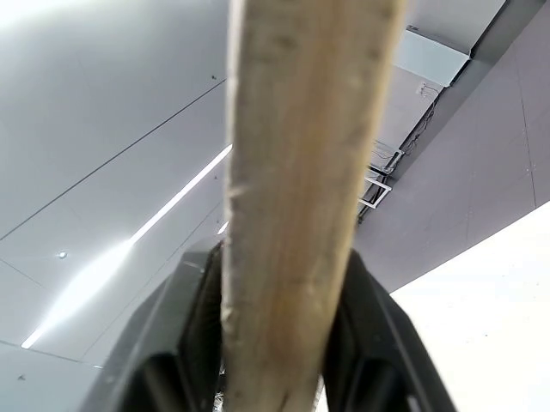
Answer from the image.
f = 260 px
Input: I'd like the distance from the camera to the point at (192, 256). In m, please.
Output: ~0.070 metres
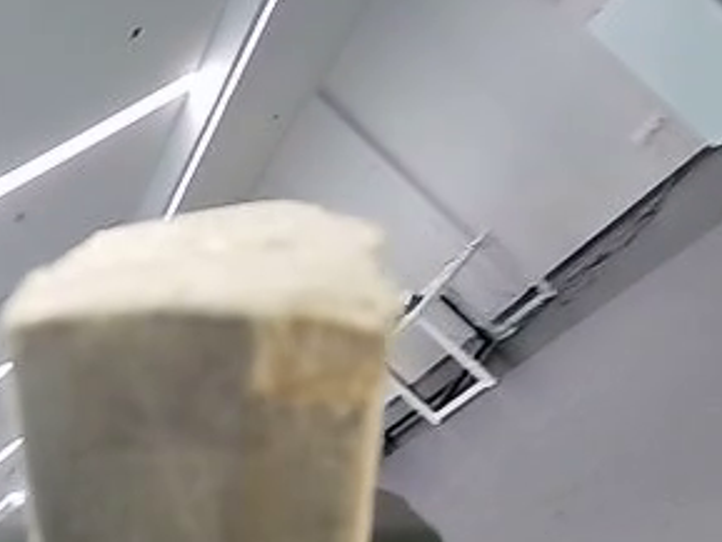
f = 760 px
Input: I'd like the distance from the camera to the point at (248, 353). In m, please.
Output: ~0.053 metres
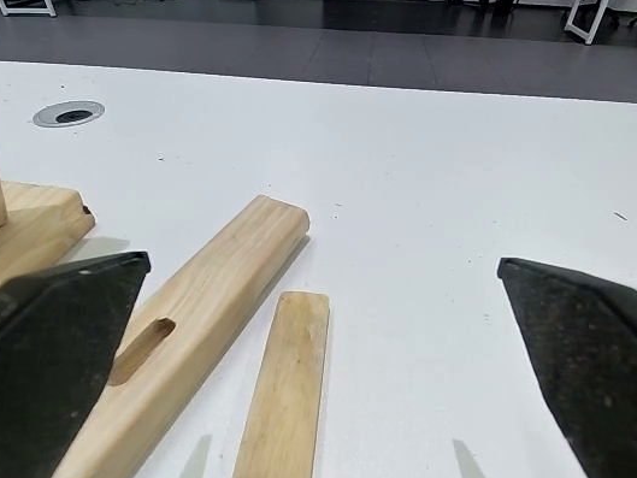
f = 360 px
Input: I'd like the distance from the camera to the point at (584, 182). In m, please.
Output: ~0.268 metres
